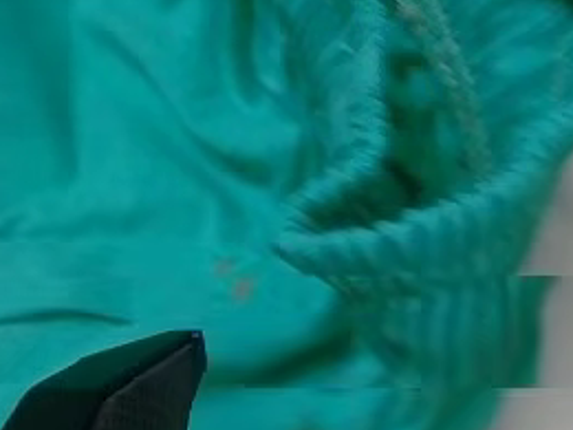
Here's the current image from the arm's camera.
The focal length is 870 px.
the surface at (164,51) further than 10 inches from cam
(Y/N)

N.

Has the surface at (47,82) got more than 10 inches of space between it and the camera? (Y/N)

N.

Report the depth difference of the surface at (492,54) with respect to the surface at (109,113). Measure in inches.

Approximately -1.3 inches.

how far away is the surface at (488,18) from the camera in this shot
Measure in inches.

Approximately 5.8 inches.

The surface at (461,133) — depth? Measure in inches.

Approximately 5.6 inches.

